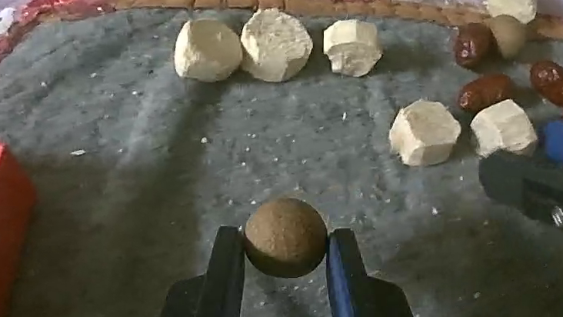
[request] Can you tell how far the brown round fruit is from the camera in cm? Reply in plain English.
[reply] Roughly 11.2 cm from the viewpoint.
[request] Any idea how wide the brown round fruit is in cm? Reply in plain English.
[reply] Best guess: 2.1 cm.
